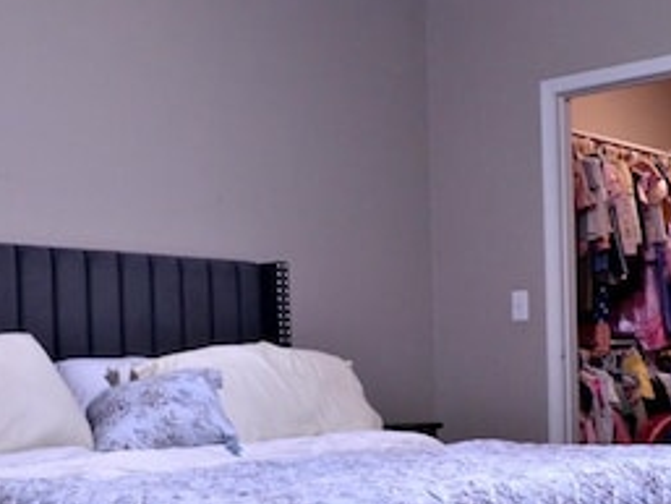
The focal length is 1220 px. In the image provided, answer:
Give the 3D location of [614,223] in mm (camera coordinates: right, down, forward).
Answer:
(1257, -126, 5503)

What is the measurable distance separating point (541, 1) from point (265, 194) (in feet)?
4.69

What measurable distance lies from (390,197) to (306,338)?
80 cm

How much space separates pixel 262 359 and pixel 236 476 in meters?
1.41

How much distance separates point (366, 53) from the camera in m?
5.14

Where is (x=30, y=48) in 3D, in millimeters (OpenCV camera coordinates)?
(-963, -637, 3954)

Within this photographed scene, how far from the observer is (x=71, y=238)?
3990 millimetres

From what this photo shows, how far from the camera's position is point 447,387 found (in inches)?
207

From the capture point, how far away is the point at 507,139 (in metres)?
5.14

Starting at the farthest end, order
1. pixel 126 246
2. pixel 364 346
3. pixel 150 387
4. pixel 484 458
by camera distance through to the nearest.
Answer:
pixel 364 346 > pixel 126 246 > pixel 150 387 > pixel 484 458

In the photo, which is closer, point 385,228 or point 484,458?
point 484,458

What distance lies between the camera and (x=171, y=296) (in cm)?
413

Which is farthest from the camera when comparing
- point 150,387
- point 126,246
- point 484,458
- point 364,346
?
point 364,346

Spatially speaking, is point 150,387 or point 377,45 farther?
point 377,45

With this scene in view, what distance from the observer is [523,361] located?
5027 millimetres

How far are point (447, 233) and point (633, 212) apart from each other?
92 cm

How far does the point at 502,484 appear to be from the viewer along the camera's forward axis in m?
2.25

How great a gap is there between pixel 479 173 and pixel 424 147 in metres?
0.29

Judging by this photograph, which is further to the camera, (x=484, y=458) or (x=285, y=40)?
(x=285, y=40)

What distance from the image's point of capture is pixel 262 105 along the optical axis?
468cm

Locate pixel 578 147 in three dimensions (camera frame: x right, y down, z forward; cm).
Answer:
(110, -47, 558)

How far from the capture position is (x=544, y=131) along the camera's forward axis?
197 inches

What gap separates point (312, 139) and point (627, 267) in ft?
5.88
